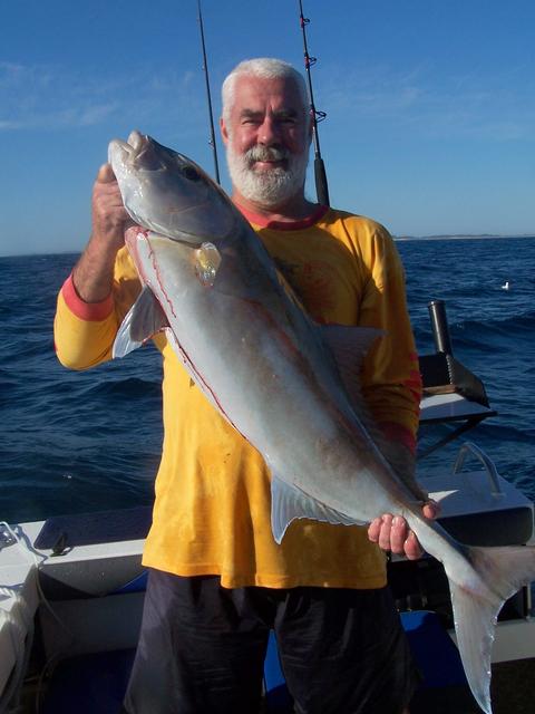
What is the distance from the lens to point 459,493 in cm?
390

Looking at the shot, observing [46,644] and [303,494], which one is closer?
[303,494]

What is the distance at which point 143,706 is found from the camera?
7.76 ft

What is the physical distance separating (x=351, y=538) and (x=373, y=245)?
1.04 meters

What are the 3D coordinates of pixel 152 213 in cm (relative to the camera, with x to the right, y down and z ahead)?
(-33, -42, 195)

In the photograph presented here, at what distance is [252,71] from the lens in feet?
7.91

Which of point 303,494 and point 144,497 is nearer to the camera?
point 303,494

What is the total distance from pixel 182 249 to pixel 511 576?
4.81ft

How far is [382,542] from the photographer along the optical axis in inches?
85.3

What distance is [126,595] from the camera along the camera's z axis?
356 centimetres

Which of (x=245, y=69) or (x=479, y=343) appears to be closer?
(x=245, y=69)

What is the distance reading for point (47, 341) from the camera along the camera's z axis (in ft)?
50.8

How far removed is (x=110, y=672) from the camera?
3.45 m

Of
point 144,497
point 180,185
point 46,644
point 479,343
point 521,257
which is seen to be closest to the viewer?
point 180,185

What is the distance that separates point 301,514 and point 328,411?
34 centimetres

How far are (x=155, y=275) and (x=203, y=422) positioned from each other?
1.87 feet

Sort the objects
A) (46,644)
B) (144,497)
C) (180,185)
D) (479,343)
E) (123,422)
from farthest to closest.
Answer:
(479,343) > (123,422) > (144,497) > (46,644) > (180,185)

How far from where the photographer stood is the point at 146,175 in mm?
1949

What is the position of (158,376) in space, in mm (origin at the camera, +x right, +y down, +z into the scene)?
(-1893, 340, 11719)

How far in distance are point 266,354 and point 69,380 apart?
10032mm

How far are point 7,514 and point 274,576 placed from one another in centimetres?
511

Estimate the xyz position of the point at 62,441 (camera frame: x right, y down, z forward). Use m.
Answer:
(-2.55, 1.05, 8.39)

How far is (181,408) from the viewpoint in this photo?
7.65 feet
